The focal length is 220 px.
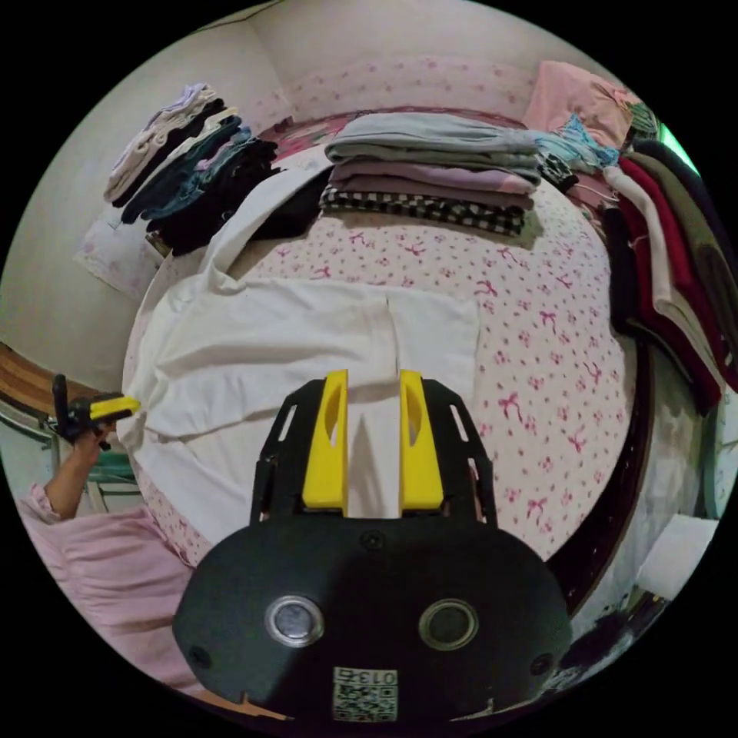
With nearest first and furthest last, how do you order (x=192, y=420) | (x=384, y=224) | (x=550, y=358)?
(x=550, y=358), (x=192, y=420), (x=384, y=224)

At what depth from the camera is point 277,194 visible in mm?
370

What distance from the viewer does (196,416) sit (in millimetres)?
311

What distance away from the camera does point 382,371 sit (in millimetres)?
279

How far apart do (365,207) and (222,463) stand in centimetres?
54.5

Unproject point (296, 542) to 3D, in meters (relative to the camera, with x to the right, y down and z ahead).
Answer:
(-0.018, 0.043, 0.044)

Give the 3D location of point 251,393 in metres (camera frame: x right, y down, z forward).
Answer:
(-0.180, 0.030, 0.306)

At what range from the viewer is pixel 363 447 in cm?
25.2

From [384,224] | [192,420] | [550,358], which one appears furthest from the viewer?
[384,224]

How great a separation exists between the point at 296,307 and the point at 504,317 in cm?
32.6

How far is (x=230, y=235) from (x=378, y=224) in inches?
12.71

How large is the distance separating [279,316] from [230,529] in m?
0.364

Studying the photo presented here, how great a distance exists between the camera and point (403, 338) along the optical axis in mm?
287

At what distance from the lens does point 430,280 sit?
30.6cm

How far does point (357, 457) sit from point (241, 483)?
0.612 feet

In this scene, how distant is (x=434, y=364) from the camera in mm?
268

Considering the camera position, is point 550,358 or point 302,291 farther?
point 302,291

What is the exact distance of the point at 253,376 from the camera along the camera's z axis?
31.6 centimetres

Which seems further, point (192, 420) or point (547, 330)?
point (192, 420)

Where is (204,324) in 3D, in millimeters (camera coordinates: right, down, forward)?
(-365, -111, 393)

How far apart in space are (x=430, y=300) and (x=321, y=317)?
167 mm

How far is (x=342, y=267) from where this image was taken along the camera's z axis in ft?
1.142
